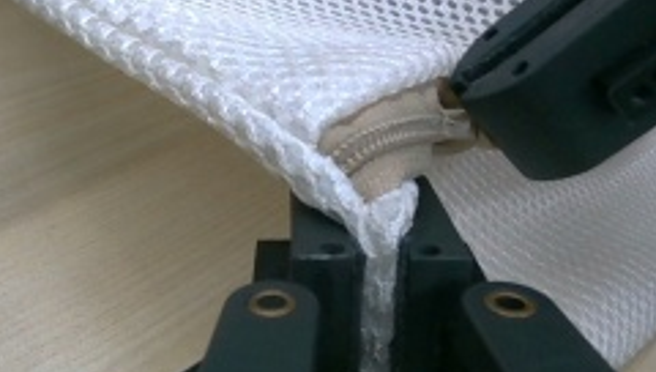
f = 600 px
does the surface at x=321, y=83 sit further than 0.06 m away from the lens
Yep
